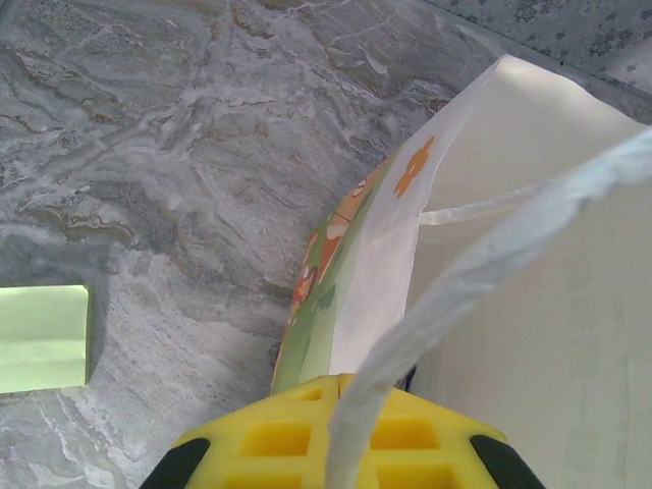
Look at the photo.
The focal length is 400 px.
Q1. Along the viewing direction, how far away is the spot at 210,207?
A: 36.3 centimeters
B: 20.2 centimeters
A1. A

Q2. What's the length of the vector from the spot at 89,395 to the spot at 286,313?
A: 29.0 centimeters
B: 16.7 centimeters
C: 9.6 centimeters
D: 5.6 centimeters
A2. B

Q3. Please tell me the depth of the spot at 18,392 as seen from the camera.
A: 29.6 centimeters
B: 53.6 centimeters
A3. A

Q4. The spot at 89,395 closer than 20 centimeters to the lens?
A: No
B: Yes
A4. A

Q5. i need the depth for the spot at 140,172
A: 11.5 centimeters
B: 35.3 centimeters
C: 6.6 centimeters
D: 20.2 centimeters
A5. B

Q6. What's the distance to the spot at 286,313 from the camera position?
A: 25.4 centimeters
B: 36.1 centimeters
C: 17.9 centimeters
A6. B

